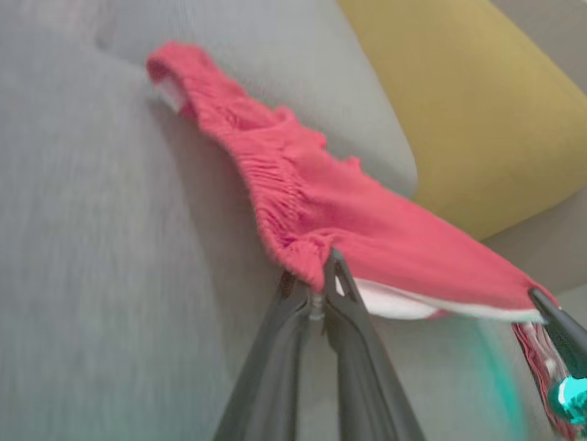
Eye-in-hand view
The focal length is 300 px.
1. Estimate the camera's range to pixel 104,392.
9.3cm
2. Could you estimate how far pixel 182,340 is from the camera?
11.6cm
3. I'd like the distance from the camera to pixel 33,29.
16.5cm
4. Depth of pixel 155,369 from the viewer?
10.5cm
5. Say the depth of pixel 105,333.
10.2cm
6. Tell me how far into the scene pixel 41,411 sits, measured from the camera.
8.1cm
